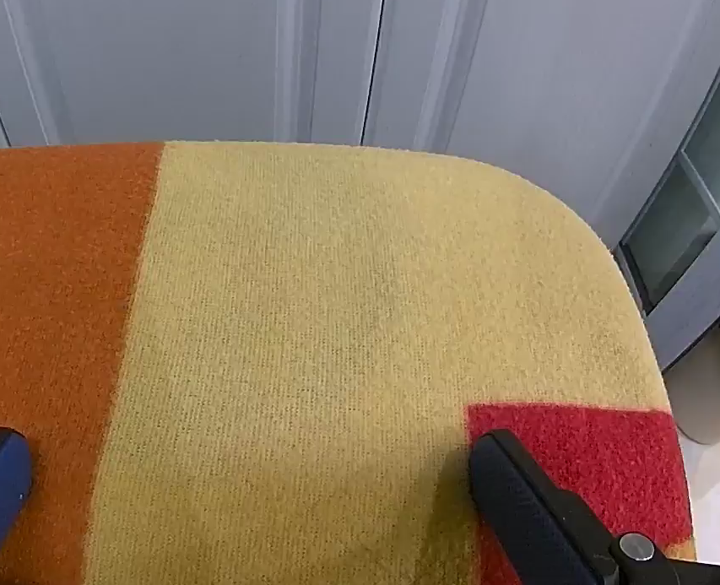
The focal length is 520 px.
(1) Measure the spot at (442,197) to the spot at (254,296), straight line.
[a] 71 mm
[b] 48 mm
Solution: [a] 71 mm
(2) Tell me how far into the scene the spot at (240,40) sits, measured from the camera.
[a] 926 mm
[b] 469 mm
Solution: [b] 469 mm
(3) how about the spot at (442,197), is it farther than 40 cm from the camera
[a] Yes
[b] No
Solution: [b] No
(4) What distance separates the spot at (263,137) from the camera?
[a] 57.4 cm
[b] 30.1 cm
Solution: [a] 57.4 cm
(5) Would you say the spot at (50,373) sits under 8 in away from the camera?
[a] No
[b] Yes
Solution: [b] Yes
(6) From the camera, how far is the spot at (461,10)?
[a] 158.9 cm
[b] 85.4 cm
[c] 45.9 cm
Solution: [c] 45.9 cm
